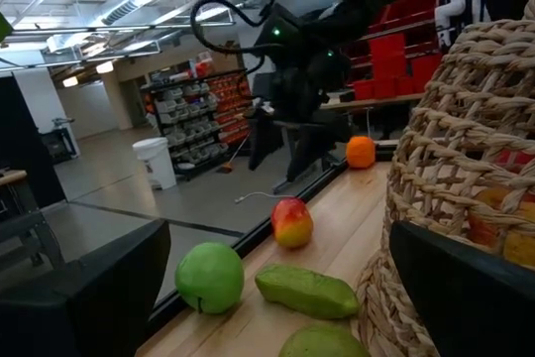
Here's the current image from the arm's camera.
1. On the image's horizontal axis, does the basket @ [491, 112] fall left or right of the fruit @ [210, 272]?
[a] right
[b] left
a
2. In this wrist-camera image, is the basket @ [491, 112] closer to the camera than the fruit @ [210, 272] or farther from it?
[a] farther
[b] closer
b
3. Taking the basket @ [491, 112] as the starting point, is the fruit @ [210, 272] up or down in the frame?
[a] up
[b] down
b
